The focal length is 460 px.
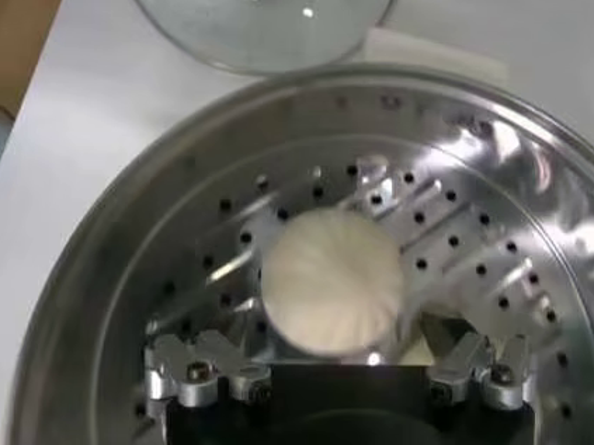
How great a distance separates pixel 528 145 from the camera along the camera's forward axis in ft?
0.742

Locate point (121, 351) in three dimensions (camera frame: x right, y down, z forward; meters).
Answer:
(-0.090, 0.066, 0.241)

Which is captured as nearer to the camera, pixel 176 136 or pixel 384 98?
pixel 176 136

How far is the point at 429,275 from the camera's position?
0.260 meters

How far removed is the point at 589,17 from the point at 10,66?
128.6cm

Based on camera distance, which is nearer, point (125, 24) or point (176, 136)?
point (176, 136)

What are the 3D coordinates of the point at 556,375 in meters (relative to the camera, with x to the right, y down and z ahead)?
(0.149, 0.087, 0.258)

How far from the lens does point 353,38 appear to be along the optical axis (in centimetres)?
45.2

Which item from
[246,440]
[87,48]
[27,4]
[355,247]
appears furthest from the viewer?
[27,4]

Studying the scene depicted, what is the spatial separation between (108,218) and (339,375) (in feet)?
0.375

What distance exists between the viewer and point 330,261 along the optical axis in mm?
223

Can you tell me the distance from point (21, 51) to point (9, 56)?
0.034 metres

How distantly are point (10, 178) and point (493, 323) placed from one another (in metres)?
0.404

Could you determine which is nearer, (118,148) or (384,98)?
(384,98)

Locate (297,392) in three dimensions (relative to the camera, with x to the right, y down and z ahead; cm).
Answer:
(0.0, 5.4, 14.8)

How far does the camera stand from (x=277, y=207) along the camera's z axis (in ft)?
0.874

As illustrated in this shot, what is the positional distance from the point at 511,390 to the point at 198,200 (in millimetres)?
176

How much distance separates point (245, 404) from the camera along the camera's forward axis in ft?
0.471

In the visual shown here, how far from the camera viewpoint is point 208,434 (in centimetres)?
13.1

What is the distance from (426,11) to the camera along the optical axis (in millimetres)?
465

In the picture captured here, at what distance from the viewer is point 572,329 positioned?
0.248 m

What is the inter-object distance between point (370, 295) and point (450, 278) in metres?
0.064

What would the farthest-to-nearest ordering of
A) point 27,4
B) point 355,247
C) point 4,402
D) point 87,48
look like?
point 27,4 > point 87,48 > point 4,402 > point 355,247
